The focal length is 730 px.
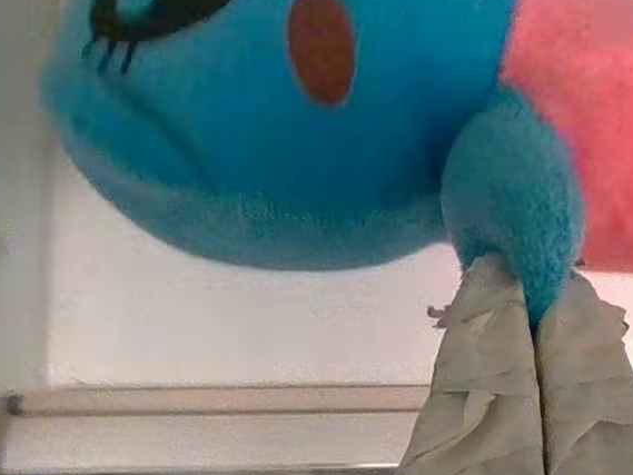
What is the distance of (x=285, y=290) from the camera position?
262 mm

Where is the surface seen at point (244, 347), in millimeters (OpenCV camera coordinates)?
(-25, 40, 264)

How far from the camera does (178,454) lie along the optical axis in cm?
26.4

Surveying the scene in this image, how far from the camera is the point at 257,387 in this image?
26.3 centimetres

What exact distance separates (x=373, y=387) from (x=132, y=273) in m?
0.092

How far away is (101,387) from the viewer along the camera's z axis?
0.871ft

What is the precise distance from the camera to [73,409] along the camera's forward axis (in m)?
0.264

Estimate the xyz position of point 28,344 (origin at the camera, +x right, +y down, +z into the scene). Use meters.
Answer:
(-0.092, 0.035, 0.251)

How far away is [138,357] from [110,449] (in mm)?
34

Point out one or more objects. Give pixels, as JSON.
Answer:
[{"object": "blue plush toy", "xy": [319, 88]}]

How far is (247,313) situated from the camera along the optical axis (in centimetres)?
26.4

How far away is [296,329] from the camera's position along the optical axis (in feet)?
0.861

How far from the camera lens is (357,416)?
0.258m
